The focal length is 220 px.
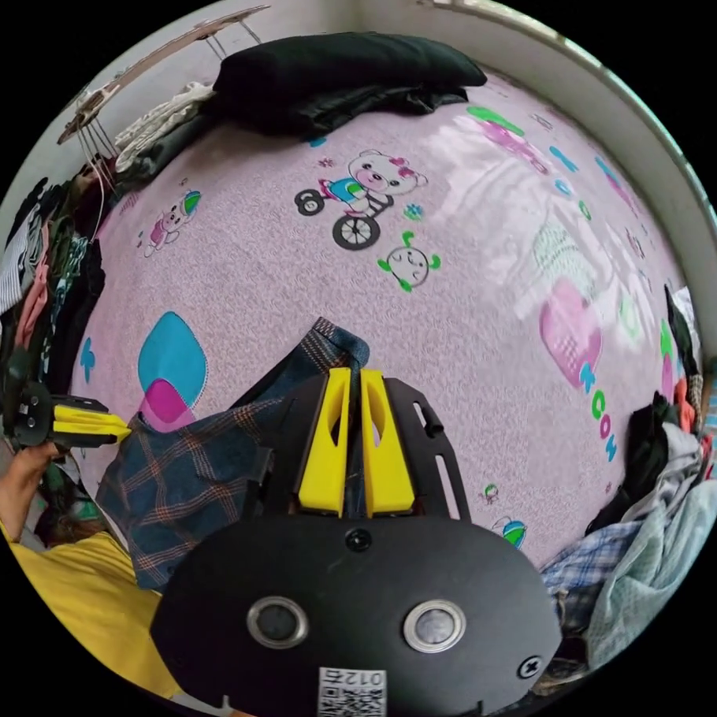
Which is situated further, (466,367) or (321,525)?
(466,367)

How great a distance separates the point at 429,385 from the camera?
23.1cm

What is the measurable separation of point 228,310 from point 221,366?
7.4 cm

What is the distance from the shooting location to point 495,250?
0.808ft

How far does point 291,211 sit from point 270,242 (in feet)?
0.184

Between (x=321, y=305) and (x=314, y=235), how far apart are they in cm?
10.0

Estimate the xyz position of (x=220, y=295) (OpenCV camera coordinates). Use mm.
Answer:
(-185, -87, 255)

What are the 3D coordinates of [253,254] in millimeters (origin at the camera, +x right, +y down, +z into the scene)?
(-140, -140, 258)

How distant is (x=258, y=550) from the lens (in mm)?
37

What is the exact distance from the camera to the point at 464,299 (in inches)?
9.44

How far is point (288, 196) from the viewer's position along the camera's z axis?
26.6 centimetres

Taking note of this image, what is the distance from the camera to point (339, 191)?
263 mm

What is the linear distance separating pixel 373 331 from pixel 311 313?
0.074 meters

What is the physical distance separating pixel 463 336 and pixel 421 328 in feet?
0.164

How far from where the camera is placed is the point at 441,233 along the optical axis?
0.250 m

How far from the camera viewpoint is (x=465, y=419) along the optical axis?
0.226m

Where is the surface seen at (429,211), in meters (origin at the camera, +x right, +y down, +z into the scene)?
(0.097, -0.200, 0.254)

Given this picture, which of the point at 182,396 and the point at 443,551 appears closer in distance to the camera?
the point at 443,551

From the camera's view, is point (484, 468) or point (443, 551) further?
point (484, 468)

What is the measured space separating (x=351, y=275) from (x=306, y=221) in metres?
0.107

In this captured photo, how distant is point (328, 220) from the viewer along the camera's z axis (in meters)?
0.258
